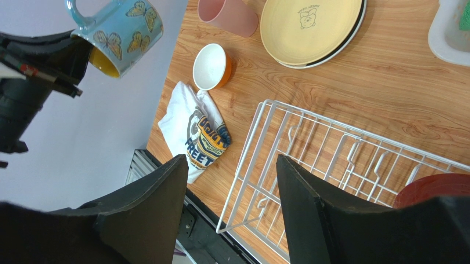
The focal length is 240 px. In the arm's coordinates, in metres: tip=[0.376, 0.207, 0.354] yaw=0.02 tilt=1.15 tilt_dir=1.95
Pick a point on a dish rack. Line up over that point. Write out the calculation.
Dish rack: at (364, 162)
Where the gripper would land: (355, 161)
Offset right in the picture ≈ 0.014 m
Offset up in the picture ≈ -0.001 m
Picture right, in the arm's axes = (cos(yaw), sin(yaw)) = (cos(0.02), sin(0.02)) = (1.000, 0.020)
Picture up, in the arm's axes = (-sin(yaw), cos(yaw)) = (-0.020, 1.000)
Move = offset right · picture right + offset up · picture up = 0.014 · (1.000, 0.020) + (-0.001) · (-0.020, 1.000) = (0.014, -0.001) m
Target = tip + move = (0.376, 0.207) + (0.014, -0.001) = (0.390, 0.206) m
Length of the move = √(0.014² + (-0.001)²) = 0.014 m
Already lined up (within 0.02 m)? 0.014 < 0.02, so yes
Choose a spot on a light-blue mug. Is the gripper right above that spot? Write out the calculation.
Light-blue mug: at (123, 30)
Where the gripper would land: (355, 161)
Offset right in the picture ≈ -0.227 m
Offset up in the picture ≈ 0.192 m
Picture right, in the arm's axes = (cos(yaw), sin(yaw)) = (cos(0.02), sin(0.02)) = (1.000, 0.020)
Picture up, in the arm's axes = (-sin(yaw), cos(yaw)) = (-0.020, 1.000)
Move = offset right · picture right + offset up · picture up = -0.227 · (1.000, 0.020) + 0.192 · (-0.020, 1.000) = (-0.231, 0.187) m
Target = tip + move = (0.376, 0.207) + (-0.231, 0.187) = (0.145, 0.394) m
Length of the move = √((-0.231)² + 0.187²) = 0.297 m
Lined up (within 0.02 m)? 0.297 ≥ 0.02, so no
